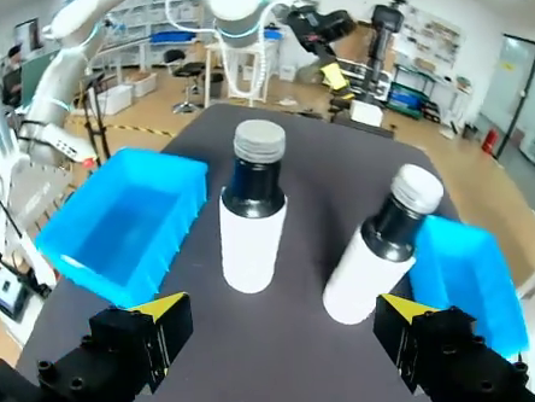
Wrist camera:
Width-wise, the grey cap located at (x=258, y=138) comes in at 38 millimeters.
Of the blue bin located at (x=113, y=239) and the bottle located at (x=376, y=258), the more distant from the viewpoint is the blue bin.
